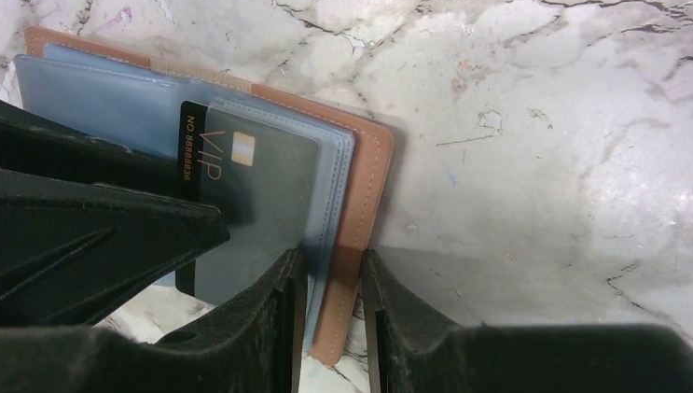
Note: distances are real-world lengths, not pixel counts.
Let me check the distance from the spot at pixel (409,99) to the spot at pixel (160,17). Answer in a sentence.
I get 0.104m.
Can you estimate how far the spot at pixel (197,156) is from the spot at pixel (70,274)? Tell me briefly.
Around 0.056m, point to point.
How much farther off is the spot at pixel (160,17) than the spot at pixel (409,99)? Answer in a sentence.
Depth difference is 0.030m.
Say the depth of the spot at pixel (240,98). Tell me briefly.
Roughly 0.147m.
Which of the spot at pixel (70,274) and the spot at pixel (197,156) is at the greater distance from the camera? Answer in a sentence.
The spot at pixel (197,156) sits farther back.
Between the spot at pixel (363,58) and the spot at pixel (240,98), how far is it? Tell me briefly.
0.048m or so.
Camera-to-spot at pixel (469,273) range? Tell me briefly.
About 0.136m from the camera.
